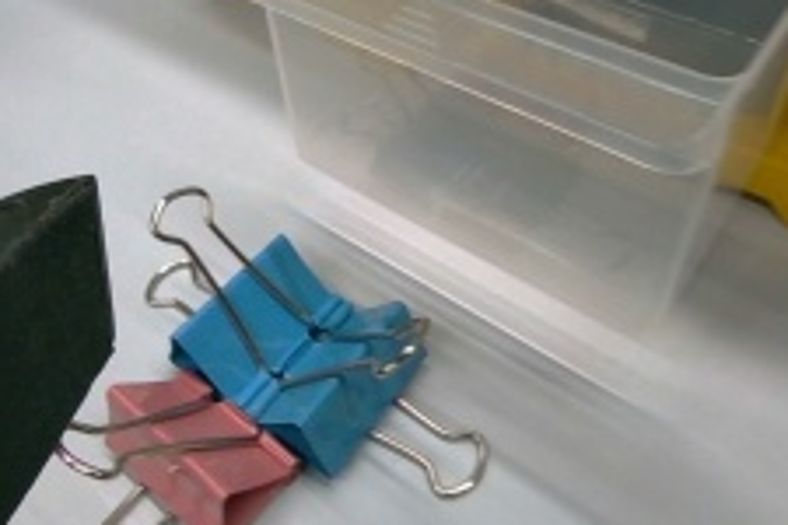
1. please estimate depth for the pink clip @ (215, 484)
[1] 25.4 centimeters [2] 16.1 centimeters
2
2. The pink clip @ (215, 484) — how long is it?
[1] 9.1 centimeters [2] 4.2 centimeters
2
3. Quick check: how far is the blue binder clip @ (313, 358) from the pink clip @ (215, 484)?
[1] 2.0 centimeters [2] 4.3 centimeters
2
